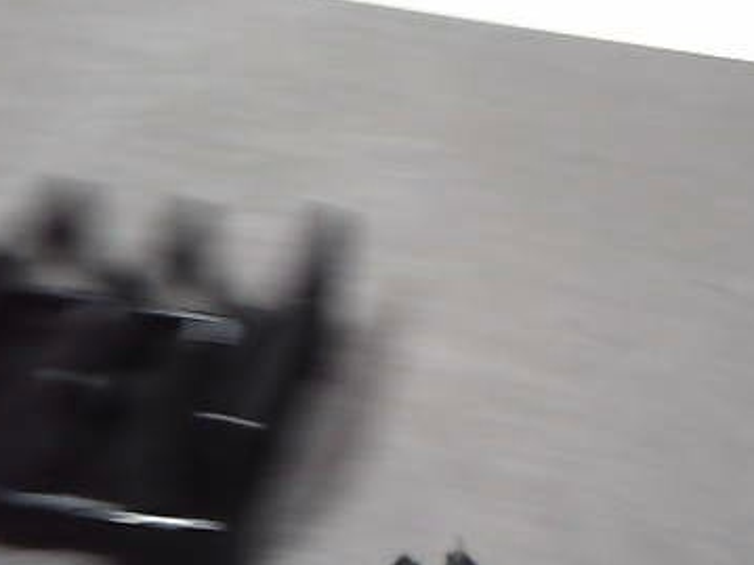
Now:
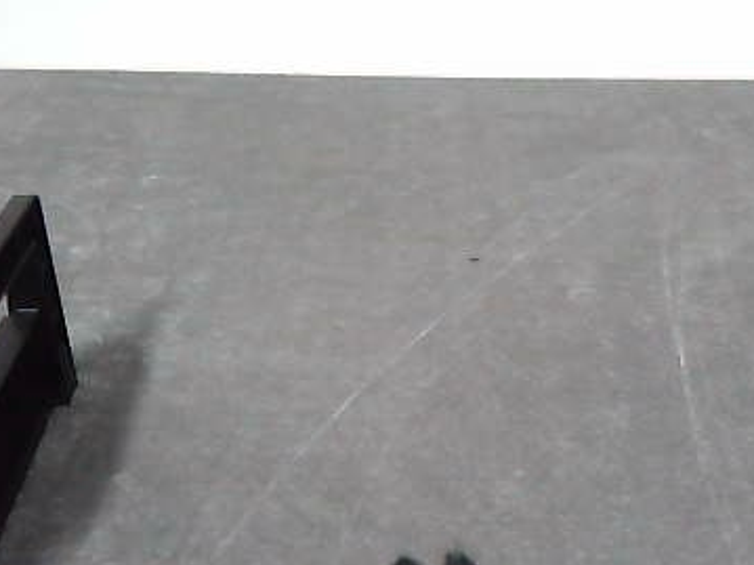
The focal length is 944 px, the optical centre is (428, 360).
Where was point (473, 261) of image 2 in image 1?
[706, 283]
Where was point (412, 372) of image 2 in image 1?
[635, 404]
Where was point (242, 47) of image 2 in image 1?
[517, 0]
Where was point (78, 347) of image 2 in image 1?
[344, 327]
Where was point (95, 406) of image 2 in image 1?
[352, 389]
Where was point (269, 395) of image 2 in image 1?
[503, 403]
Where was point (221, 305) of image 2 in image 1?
[469, 297]
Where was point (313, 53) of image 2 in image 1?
[586, 15]
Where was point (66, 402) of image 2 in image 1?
[329, 382]
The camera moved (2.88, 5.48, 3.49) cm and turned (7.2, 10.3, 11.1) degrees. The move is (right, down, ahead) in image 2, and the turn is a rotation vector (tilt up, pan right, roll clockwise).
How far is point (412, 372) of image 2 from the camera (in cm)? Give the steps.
Match in image 1: (635, 404)
Lens distortion: small
With the camera's turn undone = (635, 404) rotated by (-7.2, -10.3, -11.1) degrees = (480, 497)
Disparity in y = 497 - 372 = 125 px
Pixels from centre = 497 - 360 = 137 px
Depth = (focal length · move down - pixels from centre · move ahead) / disparity = (944 · 5.48 - 137 · 3.49) / 125 = (5173.12 - 478.13) / 125 = 4694.99 / 125 = 37.6 cm
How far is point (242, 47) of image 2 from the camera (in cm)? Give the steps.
Match in image 1: (517, 0)
Lens distortion: small
With the camera's turn undone = (517, 0) rotated by (-7.2, -10.3, -11.1) degrees = (290, 135)
Disparity in y = 135 - 47 = 88 px
Pixels from centre = 135 - 360 = -225 px
Depth = (focal length · move down - pixels from centre · move ahead) / disparity = (944 · 5.48 - (-225) · 3.49) / 88 = (5173.12 - (-785.25)) / 88 = 5958.37 / 88 = 67.7 cm
